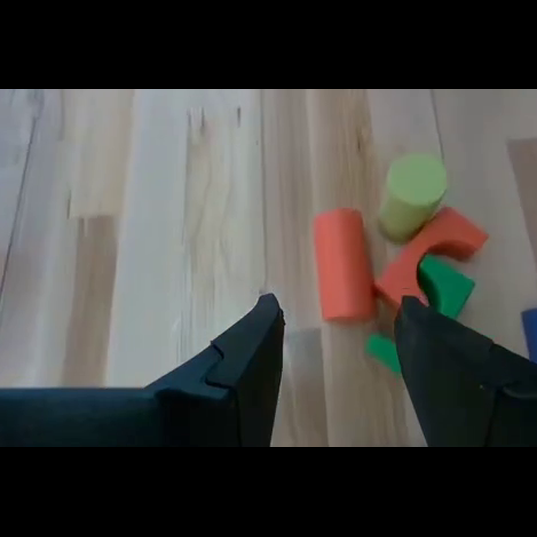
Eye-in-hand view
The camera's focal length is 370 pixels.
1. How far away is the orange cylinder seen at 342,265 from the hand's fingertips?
93 mm.
